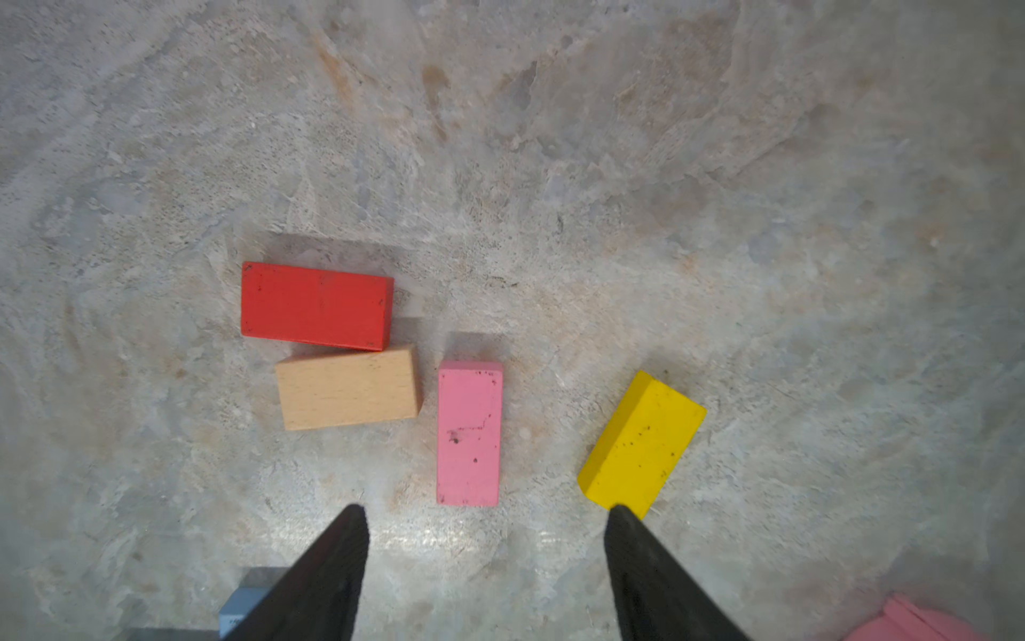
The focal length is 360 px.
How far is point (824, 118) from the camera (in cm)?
16.4
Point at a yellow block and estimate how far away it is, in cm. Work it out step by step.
Location: (653, 425)
Opposite edges: (604, 507), (674, 389)
Size in pixels = √((674 − 604)² + (507 − 389)²) = 137 px
Real size ≈ 6.1 cm
Depth = focal length × real size / size in pixels = 360 × 6.1 / 137 = 16.0 cm
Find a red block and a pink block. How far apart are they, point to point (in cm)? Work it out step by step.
Red block: at (304, 305), depth ≈ 15.4 cm
Pink block: at (467, 381), depth ≈ 16.0 cm
Gap in the image plane ≈ 7.6 cm
Depth gap = 16.0 − 15.4 = 0.6 cm
Total distance = √(gap in the image plane² + depth gap²) = √(7.6² + 0.6²) = 7.6 cm
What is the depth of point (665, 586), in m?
0.066
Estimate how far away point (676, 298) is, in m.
0.173
